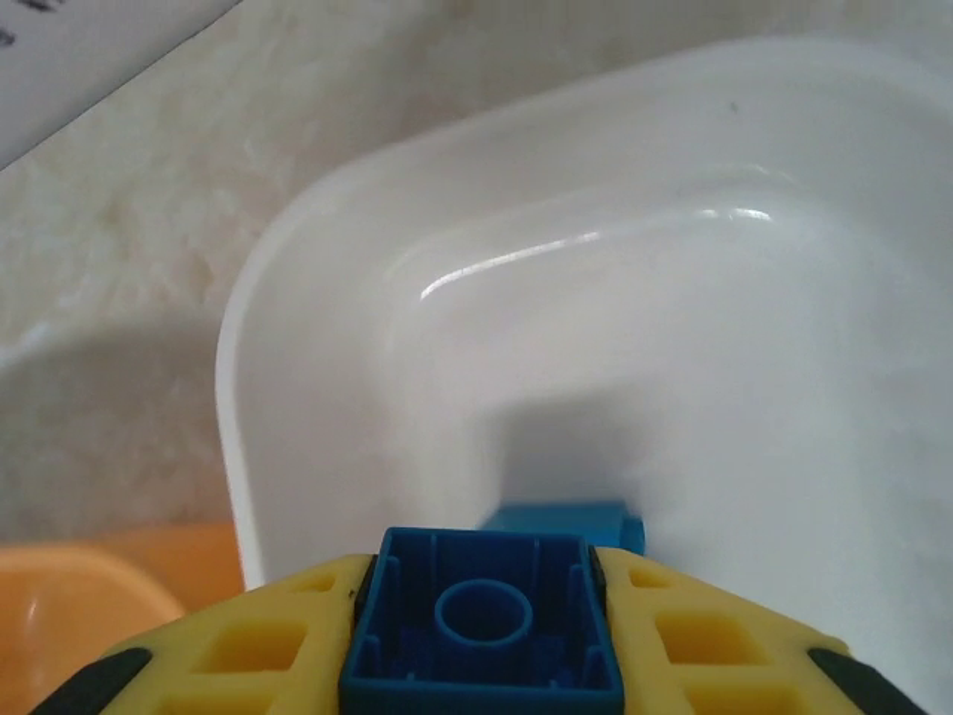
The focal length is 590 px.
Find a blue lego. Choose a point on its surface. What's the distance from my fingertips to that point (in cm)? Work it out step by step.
Where the fingertips would meet: pixel (480, 585), depth ≈ 9.3 cm
Blue lego: pixel (481, 621), depth ≈ 9.2 cm
Forward = object depth − fingertip depth = 9.2 − 9.3 = -0.1 cm
Right of the fingertips ≈ 0.0 cm
Down from the fingertips ≈ 0.5 cm
Total distance = √(forward² + right² + down²) = √((-0.1)² + 0.0² + 0.5²) = 0.5 cm
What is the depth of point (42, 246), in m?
0.237
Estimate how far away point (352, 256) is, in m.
0.149
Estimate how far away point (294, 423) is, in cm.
14.9
